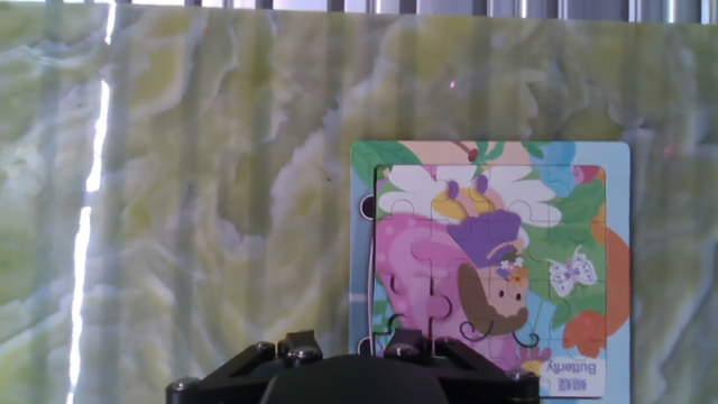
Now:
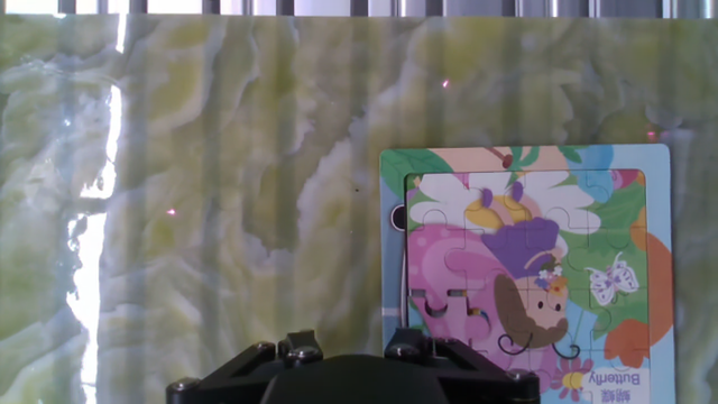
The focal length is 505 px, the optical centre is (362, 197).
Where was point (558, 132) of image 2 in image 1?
[523, 129]
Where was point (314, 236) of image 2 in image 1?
[286, 222]
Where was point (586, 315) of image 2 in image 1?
[545, 306]
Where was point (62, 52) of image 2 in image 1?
[48, 38]
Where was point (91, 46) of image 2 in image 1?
[76, 33]
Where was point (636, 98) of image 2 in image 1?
[600, 97]
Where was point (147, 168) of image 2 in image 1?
[127, 153]
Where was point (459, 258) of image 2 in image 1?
[425, 247]
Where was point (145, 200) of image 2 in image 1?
[124, 184]
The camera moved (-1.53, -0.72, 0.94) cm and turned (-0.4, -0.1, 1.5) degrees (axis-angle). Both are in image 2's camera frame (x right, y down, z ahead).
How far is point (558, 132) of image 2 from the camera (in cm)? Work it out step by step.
Same point in image 1: (523, 129)
Lens distortion: small
Corrected for the turn = (523, 129) rotated by (0.4, 0.1, -1.5) degrees = (522, 121)
Disparity in x = 522 − 558 = -36 px
Pixels from centre = 522 − 362 = 160 px
Depth = (focal length × move right − pixels from centre × move ahead) / disparity = (505 × (-1.53) − 160 × 0.94) / (-36) = (-772.65 − 150.4) / (-36) = -923.05 / (-36) = 25.6 cm
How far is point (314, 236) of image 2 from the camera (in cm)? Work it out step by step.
Same point in image 1: (286, 222)
Lens distortion: small
Corrected for the turn = (286, 222) rotated by (0.4, 0.1, -1.5) degrees = (288, 220)
Disparity in x = 288 − 314 = -26 px
Pixels from centre = 288 − 362 = -74 px
Depth = (focal length × move right − pixels from centre × move ahead) / disparity = (505 × (-1.53) − (-74) × 0.94) / (-26) = (-772.65 − (-69.56)) / (-26) = -703.09 / (-26) = 27.0 cm
